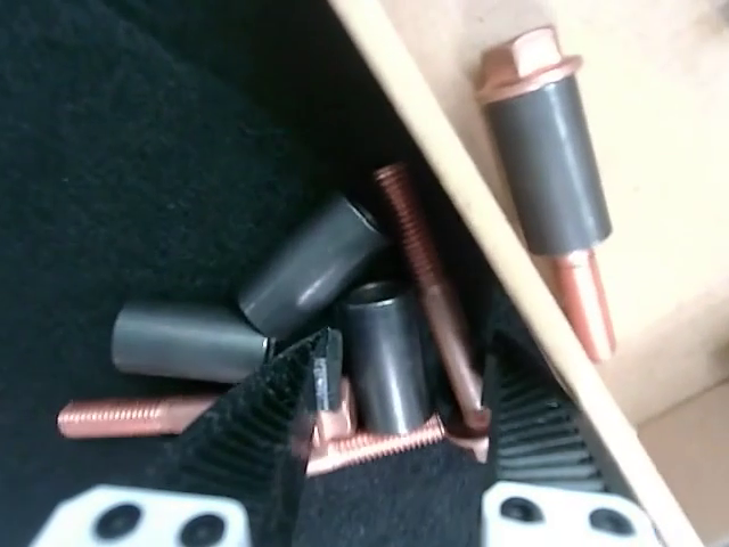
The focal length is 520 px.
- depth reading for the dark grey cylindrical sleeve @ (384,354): 128 mm
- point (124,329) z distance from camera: 124 mm
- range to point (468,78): 125 mm
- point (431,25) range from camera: 122 mm
